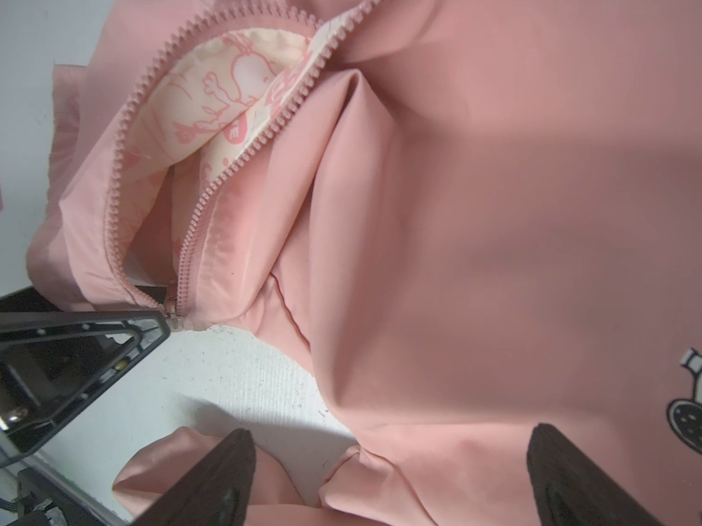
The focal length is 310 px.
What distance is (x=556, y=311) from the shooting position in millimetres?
123

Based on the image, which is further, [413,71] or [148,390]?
[148,390]

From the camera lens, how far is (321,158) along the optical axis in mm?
135

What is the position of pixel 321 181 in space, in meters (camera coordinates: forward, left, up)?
(0.132, 0.012, 0.032)

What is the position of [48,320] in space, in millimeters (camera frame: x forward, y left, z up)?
(161, 146, -27)

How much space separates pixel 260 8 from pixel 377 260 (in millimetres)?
105

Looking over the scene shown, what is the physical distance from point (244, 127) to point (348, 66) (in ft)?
0.19

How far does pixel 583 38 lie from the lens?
11.1 centimetres

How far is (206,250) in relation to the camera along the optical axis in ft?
0.60

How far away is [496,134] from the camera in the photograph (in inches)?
5.05

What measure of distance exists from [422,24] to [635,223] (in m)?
0.11

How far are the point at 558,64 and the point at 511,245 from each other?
0.221 ft

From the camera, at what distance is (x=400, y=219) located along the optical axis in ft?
0.47

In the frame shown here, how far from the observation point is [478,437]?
0.13 m

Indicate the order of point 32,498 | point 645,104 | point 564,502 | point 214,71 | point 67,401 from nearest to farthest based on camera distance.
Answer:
point 564,502
point 645,104
point 214,71
point 67,401
point 32,498

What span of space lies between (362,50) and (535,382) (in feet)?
0.49

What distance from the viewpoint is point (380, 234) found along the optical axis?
5.60 inches

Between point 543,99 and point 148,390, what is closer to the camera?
point 543,99

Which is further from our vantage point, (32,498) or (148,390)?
(32,498)

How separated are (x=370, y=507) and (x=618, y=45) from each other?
0.21 metres

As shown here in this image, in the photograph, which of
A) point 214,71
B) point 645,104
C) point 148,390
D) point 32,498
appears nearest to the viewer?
point 645,104

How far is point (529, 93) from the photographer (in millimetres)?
120

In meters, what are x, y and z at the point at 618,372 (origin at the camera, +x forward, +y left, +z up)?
(0.116, -0.109, -0.041)
